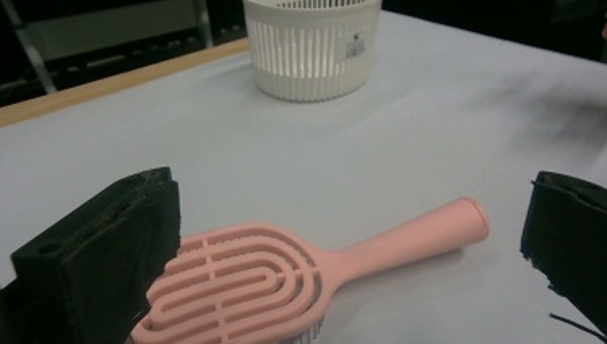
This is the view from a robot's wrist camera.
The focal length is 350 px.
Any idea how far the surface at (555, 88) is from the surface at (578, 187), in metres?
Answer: 0.451
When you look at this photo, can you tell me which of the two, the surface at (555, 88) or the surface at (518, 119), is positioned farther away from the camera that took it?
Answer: surface at (555, 88)
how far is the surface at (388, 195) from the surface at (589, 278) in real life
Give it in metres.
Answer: 0.213
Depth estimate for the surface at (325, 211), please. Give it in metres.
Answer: 0.267
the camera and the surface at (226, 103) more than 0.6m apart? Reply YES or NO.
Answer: NO.
